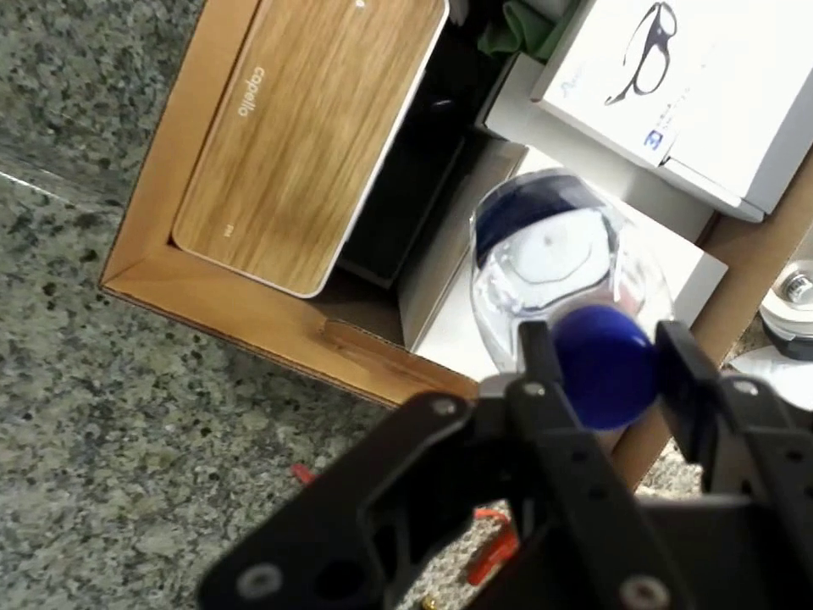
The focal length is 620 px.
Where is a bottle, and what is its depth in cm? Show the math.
Position in the image: (568, 274)
Edge pixels: (484, 343), (655, 258)
Size in the image = √((655 − 484)² + (343 − 258)²) = 191 px
Physical size ≈ 5.8 cm
Depth = focal length × physical size ÷ size in the image = 620 × 5.8 ÷ 191 = 18.8 cm
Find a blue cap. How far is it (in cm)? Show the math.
Position in the image: (605, 352)
Edge pixels: (593, 305), (623, 426)
Size in the image = √((623 − 593)² + (426 − 305)²) = 125 px
Physical size ≈ 3.2 cm
Depth = focal length × physical size ÷ size in the image = 620 × 3.2 ÷ 125 = 15.9 cm
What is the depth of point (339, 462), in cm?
10.3
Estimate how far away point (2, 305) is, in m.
0.406
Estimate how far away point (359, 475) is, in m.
0.099
